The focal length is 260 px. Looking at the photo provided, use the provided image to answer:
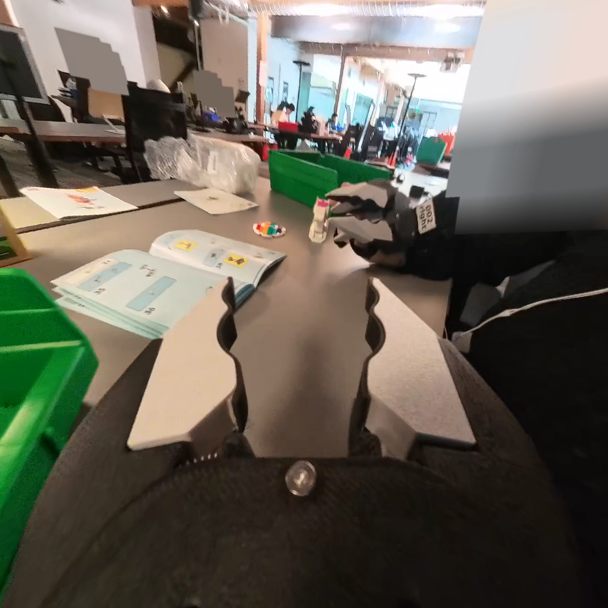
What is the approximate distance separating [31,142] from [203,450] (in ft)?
8.34

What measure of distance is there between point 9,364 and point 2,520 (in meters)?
0.10

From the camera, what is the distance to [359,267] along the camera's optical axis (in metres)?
0.43

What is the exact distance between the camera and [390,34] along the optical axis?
472.0cm

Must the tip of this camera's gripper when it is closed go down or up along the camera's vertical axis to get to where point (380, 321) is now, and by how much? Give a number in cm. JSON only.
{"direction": "down", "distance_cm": 2.2}

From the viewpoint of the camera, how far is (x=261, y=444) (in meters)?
0.18

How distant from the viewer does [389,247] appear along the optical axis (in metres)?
0.34

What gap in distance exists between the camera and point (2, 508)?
0.339 ft

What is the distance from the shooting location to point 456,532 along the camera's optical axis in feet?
0.14

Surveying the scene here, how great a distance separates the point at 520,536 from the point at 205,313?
103 millimetres

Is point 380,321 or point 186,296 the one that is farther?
point 186,296

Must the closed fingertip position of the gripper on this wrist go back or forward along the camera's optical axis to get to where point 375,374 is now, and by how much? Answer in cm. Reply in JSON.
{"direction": "back", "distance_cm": 7.5}

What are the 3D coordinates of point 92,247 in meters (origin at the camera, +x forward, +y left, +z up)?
(0.367, 0.304, 0.081)

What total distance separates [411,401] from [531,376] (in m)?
0.22

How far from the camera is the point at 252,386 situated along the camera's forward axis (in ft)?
0.72

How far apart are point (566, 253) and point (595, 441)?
22.1cm

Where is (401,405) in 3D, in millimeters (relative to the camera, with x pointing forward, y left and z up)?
(68, -26, -27)

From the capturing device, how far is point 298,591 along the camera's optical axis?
3.8cm

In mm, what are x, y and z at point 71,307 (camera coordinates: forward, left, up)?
(264, 240, -4)

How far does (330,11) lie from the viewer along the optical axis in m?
4.79

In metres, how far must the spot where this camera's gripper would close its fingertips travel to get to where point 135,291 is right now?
0.21

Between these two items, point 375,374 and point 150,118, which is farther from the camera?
point 150,118

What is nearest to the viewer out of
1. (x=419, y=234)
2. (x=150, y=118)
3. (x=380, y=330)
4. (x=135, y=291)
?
(x=380, y=330)

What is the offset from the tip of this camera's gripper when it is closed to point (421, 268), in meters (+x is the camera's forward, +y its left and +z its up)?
(0.264, -0.192, 0.043)

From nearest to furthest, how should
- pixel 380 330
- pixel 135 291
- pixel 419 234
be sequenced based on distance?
pixel 380 330 < pixel 135 291 < pixel 419 234

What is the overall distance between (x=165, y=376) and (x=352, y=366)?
20.2cm
